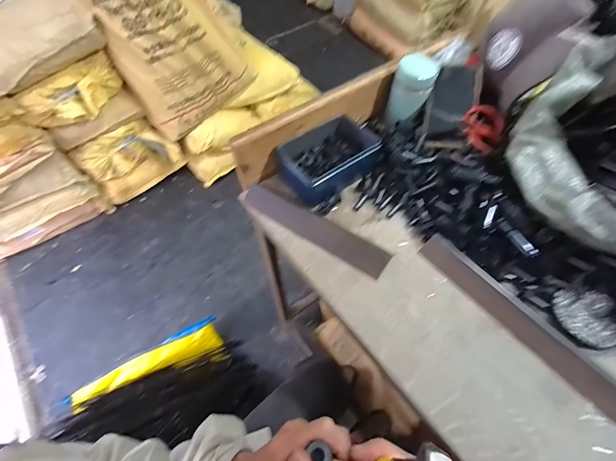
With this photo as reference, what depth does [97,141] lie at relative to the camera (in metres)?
1.36

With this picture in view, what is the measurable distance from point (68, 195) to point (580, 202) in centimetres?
169.7

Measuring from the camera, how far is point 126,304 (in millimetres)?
1283

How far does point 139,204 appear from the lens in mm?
1615

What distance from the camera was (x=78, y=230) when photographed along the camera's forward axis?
152.5 centimetres

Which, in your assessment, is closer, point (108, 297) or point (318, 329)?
point (318, 329)

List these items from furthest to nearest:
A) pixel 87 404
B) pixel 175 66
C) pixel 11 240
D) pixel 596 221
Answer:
pixel 11 240 > pixel 175 66 > pixel 87 404 > pixel 596 221

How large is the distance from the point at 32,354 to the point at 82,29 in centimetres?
118.8

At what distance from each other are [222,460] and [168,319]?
1.06m

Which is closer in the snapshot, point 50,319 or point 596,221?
point 596,221

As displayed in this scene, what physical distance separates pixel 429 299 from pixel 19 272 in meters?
1.73

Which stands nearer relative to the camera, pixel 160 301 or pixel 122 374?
pixel 122 374

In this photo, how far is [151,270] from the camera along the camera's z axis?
1364mm

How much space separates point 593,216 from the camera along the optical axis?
38.9cm

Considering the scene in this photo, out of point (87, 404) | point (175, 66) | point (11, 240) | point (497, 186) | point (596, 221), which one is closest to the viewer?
point (596, 221)

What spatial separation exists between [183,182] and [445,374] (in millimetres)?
1582

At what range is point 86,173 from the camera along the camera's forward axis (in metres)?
1.39

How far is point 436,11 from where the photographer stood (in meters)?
2.12

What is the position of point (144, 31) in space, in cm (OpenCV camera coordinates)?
(-57.5, -70.0, 111.9)

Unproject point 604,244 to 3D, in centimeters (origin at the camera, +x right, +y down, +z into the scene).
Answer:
(36.1, 1.7, 38.9)

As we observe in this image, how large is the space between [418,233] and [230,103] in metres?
1.32

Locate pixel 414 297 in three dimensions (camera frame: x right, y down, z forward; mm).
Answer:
(144, 91, 432)

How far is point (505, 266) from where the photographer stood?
1.451 feet
